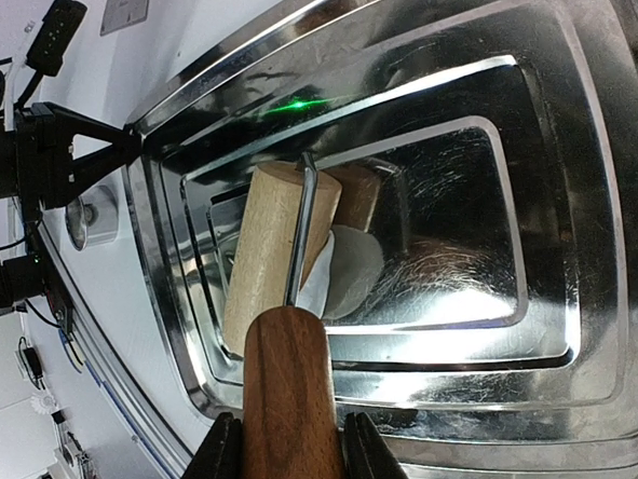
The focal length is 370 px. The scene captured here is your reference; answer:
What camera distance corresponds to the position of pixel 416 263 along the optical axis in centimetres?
14.6

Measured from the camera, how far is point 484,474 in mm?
147

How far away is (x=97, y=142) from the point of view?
271 mm

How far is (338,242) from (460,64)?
0.09 metres

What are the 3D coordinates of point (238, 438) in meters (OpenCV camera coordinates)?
(-0.018, 0.046, 0.076)

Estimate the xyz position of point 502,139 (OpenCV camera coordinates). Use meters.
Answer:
(0.064, -0.035, 0.117)

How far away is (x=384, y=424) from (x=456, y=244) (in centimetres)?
10.1

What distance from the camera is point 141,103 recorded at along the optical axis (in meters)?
0.22

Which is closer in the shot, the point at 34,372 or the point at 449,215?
the point at 449,215

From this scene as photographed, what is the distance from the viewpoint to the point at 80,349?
15.77 inches

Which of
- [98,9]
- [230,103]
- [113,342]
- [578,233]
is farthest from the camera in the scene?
[113,342]

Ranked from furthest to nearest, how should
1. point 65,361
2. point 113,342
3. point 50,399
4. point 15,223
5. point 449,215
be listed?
point 50,399 > point 15,223 > point 65,361 > point 113,342 > point 449,215

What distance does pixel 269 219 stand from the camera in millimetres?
157

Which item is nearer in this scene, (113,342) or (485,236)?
(485,236)

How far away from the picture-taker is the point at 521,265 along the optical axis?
4.83 inches

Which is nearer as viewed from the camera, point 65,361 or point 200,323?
point 200,323

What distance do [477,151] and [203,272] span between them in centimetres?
16.8

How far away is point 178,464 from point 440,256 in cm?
34.5

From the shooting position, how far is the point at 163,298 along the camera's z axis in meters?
0.25

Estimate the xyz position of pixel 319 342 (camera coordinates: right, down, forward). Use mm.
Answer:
(0, 30, 107)

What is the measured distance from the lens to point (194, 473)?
58 millimetres

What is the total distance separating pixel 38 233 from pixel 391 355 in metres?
0.49

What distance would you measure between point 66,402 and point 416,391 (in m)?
0.73
